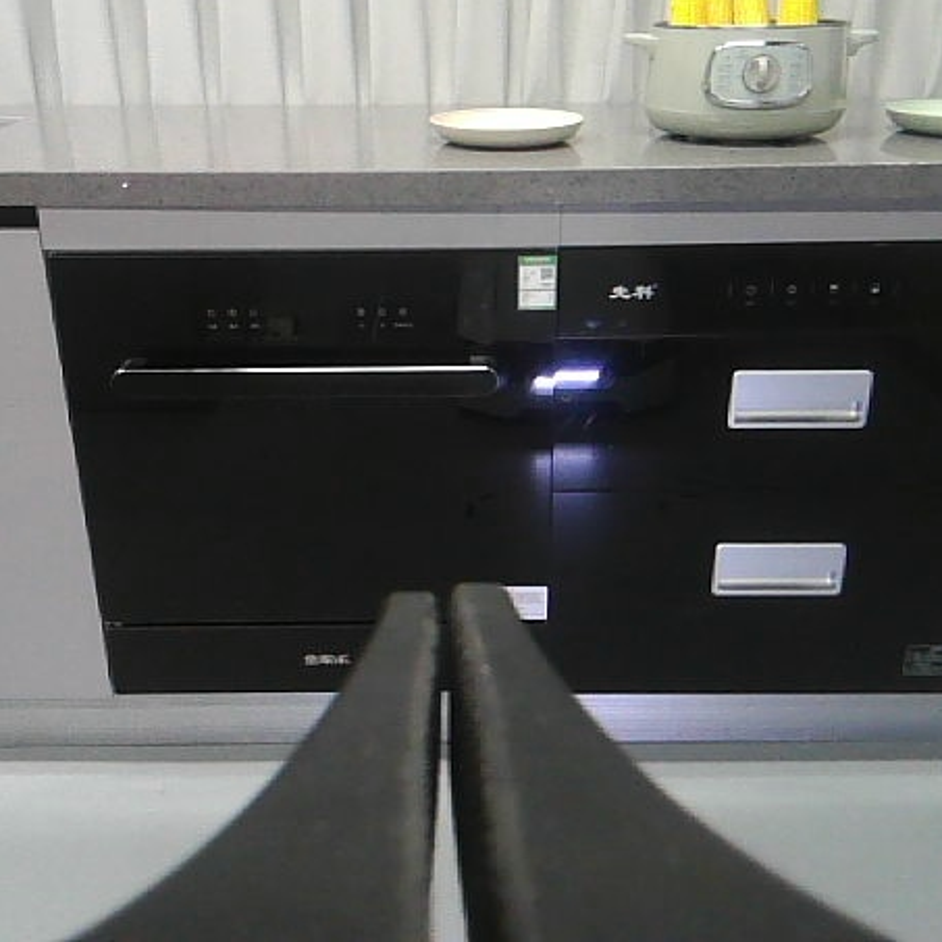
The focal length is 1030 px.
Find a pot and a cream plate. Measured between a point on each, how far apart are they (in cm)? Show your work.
Pot: at (724, 84), depth ≈ 118.6 cm
Cream plate: at (550, 132), depth ≈ 122.0 cm
Difference in the image plane ≈ 20.2 cm
Depth difference = 122.0 - 118.6 = 3.4 cm
Straight-line distance = √(difference in the image plane² + depth difference²) = √(20.2² + 3.4²) = 20.5 cm
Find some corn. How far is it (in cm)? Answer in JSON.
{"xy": [799, 5], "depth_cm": 127.4}
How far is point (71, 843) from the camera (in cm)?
129.6
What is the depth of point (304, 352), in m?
1.21
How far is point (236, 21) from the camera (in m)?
1.65
